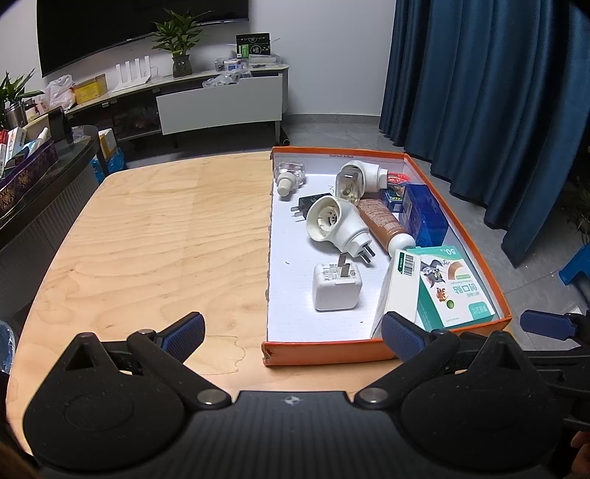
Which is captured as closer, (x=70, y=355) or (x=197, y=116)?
(x=70, y=355)

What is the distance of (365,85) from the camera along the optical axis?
1.559m

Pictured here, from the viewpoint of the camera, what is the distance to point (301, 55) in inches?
54.12

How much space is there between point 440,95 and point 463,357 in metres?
1.520

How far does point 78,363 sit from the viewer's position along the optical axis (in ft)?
0.225

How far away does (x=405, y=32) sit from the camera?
3.647 ft

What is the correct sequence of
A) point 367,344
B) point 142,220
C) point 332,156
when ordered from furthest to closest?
point 332,156 > point 142,220 > point 367,344

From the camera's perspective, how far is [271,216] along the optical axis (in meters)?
0.367

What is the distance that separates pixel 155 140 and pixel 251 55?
81.1 cm

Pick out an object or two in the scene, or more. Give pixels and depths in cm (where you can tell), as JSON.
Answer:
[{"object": "clear bottle", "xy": [360, 177]}, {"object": "pale plywood desk", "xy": [148, 240], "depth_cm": 32.7}, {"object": "white floor", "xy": [292, 313], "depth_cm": 25.6}, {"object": "white cap", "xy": [401, 243]}]

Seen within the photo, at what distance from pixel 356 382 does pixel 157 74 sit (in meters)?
1.793

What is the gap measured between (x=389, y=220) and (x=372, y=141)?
1451 millimetres

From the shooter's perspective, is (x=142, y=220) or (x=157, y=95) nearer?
(x=142, y=220)

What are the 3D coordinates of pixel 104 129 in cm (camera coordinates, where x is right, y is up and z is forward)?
(-103.6, 67.7, 112.4)

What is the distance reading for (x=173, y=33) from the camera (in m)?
0.948

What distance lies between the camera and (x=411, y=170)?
40.3 cm

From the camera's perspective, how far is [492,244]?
0.911m

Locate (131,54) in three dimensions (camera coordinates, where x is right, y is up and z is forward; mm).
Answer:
(-960, 1177, 1091)
